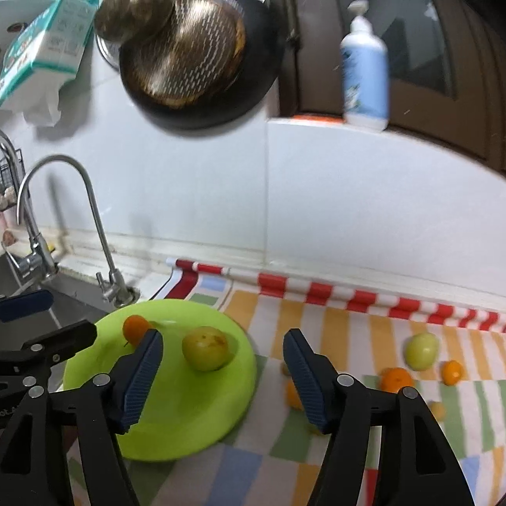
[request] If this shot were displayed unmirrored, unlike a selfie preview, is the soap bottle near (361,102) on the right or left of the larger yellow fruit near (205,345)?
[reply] right
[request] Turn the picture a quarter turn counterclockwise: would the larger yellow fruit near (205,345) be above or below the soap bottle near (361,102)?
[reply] below
